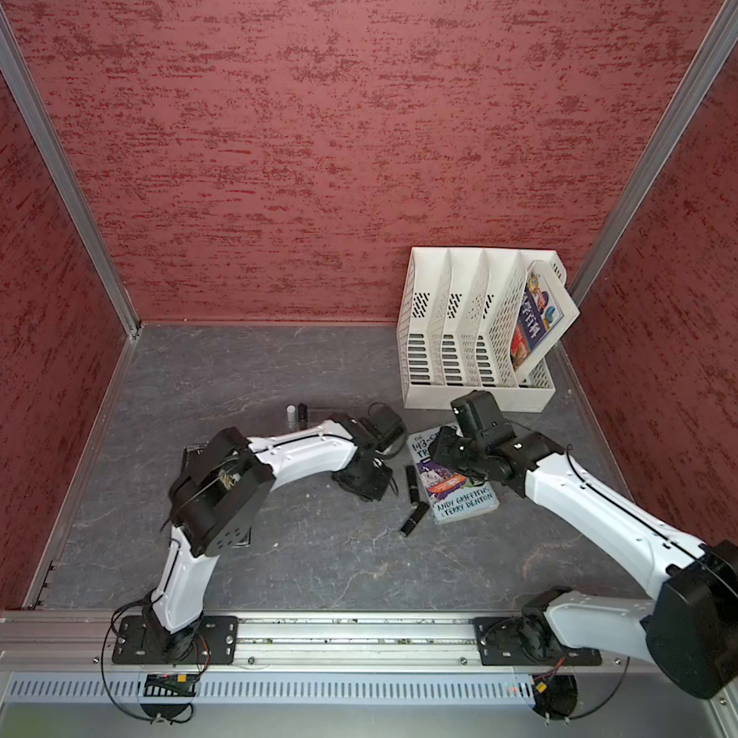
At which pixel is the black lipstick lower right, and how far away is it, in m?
(406, 528), 0.872 m
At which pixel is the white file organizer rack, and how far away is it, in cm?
(454, 322), 119.0 cm
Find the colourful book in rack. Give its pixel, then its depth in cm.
(542, 310), 97.0 cm
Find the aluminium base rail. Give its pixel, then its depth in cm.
(362, 645), 75.8 cm
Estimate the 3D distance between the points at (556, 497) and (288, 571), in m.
0.51
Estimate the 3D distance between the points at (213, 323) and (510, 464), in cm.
89.5
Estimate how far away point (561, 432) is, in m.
1.03
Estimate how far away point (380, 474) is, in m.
0.83
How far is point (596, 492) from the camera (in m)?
0.52
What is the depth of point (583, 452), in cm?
100.7
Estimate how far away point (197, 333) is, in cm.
121.6
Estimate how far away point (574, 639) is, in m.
0.61
